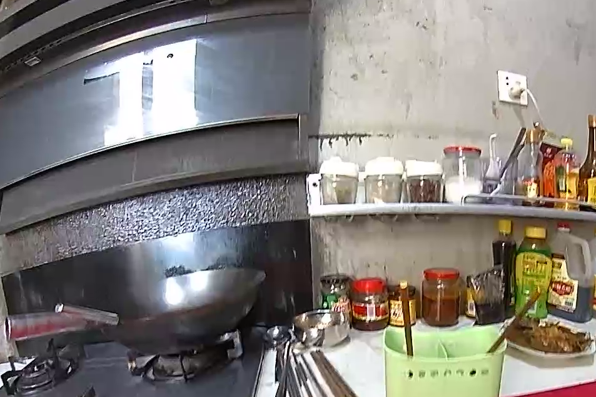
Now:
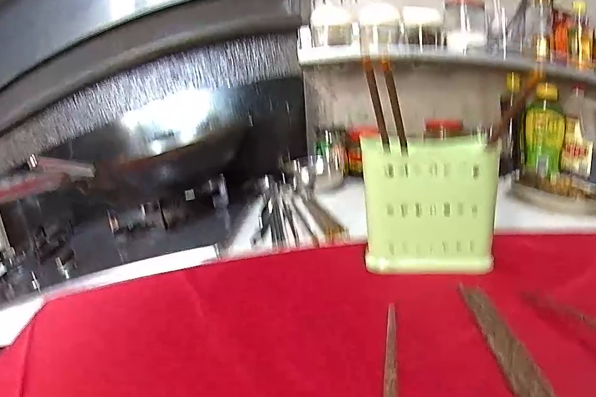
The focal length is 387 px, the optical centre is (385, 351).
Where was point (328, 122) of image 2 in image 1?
[332, 270]
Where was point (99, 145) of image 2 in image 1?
[111, 269]
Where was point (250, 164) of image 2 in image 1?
[259, 309]
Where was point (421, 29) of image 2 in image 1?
[422, 180]
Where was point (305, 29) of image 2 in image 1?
[313, 177]
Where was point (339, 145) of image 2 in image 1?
[343, 296]
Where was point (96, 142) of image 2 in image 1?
[108, 263]
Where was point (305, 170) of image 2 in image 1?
[315, 328]
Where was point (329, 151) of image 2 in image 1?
[335, 303]
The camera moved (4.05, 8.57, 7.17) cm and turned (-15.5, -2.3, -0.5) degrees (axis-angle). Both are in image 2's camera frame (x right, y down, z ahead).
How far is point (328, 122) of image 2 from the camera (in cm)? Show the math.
Same point in image 1: (332, 270)
Lens distortion: too large to triangulate
Estimated depth ≈ 74.6 cm
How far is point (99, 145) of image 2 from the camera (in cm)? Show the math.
Same point in image 1: (111, 269)
Lens distortion: too large to triangulate
Estimated depth ≈ 64.0 cm
